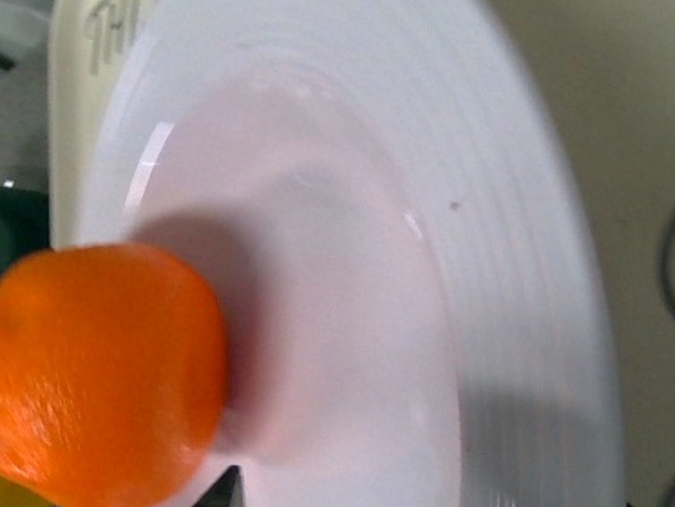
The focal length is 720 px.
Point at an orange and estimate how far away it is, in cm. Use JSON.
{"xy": [98, 359], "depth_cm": 17.3}
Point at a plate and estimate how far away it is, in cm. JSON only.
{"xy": [326, 131], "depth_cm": 16.7}
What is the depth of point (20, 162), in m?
0.378
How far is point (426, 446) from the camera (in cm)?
15.3
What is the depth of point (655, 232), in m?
0.128
